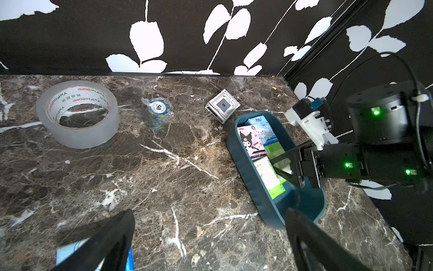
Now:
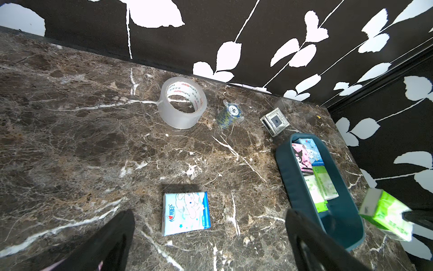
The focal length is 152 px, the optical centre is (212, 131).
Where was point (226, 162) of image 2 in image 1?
[162, 171]
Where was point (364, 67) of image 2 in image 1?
[307, 26]
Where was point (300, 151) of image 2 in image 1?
[249, 134]
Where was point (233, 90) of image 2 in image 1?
[167, 80]
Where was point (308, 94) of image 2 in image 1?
[260, 66]
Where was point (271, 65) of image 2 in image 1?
[206, 42]
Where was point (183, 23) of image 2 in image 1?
[55, 6]
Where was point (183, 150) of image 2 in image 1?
[95, 175]
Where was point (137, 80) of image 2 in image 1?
[11, 97]
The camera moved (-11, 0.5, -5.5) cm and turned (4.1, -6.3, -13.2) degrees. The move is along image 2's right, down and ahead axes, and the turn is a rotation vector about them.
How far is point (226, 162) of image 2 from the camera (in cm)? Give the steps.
Same point in image 1: (162, 171)
Lens distortion: small
Corrected for the turn = (162, 171) rotated by (-4.1, 6.3, 13.2) degrees = (170, 171)
Parallax in x = 170 - 226 = -56 px
Pixels from centre = 170 - 212 = -42 px
Depth = (focal length · move right - pixels from centre · move ahead) / parallax = (152 · (-11) - (-42) · (-5.5)) / (-56) = (-1672 - 231) / (-56) = -1903 / (-56) = 34.0 cm
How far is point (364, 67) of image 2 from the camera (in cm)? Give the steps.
Same point in image 1: (307, 26)
Lens distortion: small, but non-square pixels can throw off triangulation
Estimated depth ≈ 55.9 cm
